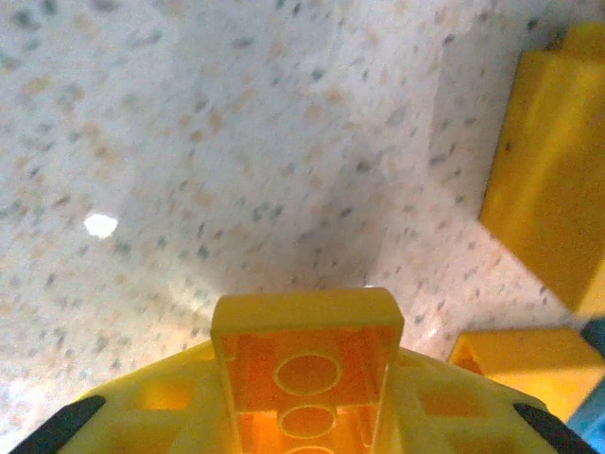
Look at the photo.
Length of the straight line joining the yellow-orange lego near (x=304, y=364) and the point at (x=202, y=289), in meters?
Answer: 0.033 meters
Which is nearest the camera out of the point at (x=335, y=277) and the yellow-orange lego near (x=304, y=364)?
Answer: the yellow-orange lego near (x=304, y=364)
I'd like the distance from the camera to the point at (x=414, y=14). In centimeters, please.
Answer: 6.3 centimeters
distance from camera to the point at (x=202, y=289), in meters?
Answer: 0.089 meters
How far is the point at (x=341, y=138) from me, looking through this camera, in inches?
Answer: 2.9 inches
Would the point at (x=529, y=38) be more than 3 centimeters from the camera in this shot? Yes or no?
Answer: yes
